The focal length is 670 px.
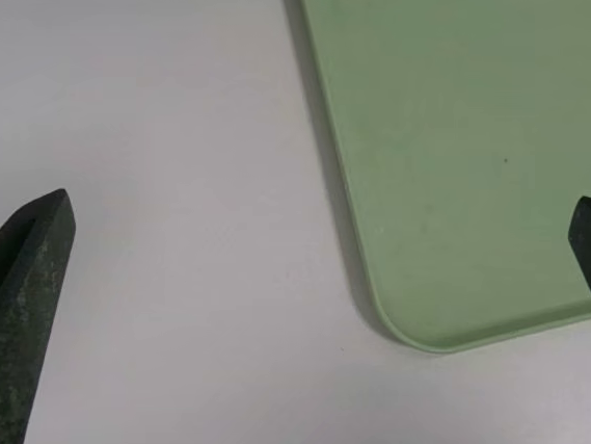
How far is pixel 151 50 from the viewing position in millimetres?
336

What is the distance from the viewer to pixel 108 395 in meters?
0.31

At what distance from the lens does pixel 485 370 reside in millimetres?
335

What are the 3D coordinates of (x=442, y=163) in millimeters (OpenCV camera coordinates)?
(74, -29, 345)

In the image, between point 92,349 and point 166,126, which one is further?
point 166,126

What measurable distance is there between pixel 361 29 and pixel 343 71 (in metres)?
0.03

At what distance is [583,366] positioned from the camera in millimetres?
341

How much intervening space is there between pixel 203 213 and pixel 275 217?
1.41 inches

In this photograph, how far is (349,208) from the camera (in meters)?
0.34

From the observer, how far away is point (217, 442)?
1.026 ft

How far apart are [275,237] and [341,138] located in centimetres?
5.9

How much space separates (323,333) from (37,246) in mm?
236

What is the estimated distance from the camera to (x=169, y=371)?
31.5 centimetres

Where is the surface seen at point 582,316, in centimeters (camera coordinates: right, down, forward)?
(14.2, 4.7, 33.7)

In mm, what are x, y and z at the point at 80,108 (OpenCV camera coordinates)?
(-106, -56, 327)

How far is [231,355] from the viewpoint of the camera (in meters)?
0.32

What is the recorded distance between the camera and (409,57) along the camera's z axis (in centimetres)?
35.1

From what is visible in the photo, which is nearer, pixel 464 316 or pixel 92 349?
pixel 92 349

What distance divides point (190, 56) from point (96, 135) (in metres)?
0.06

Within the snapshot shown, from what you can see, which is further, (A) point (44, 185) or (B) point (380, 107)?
(B) point (380, 107)

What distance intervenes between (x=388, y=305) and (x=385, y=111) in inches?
3.85
